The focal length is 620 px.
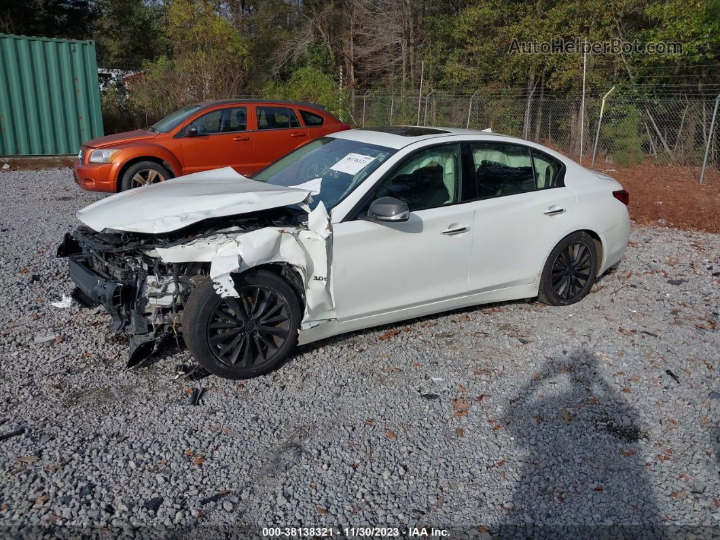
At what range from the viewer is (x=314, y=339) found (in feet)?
14.3

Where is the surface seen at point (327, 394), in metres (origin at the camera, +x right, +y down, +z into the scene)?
(-0.21, 0.82, 4.07)

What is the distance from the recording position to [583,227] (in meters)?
5.42

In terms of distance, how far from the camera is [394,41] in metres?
26.0

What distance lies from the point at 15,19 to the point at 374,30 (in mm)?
13668

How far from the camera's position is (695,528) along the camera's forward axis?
9.67 ft

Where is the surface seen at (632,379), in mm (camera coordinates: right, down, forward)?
(1920, 772, 4406)

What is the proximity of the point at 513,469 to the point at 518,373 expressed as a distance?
1169 mm

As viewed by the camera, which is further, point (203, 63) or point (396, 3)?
point (396, 3)

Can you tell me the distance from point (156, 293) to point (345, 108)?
66.1ft

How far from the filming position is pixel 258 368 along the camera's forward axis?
4.14 metres

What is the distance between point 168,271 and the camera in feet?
13.1

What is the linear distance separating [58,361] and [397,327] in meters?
2.55

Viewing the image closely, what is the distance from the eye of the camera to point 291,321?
13.7 ft

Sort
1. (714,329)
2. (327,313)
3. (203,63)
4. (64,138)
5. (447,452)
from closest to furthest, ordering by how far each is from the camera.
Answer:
(447,452) → (327,313) → (714,329) → (64,138) → (203,63)

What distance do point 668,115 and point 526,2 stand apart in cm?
603

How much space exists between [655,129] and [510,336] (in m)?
12.5

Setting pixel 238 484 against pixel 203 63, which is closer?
pixel 238 484

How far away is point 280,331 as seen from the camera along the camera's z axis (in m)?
4.16

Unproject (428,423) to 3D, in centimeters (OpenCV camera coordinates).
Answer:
(42, 93, 380)

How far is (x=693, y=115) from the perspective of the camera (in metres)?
14.5

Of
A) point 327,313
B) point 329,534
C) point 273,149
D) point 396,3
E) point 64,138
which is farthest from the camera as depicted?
point 396,3

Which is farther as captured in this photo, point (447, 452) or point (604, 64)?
point (604, 64)
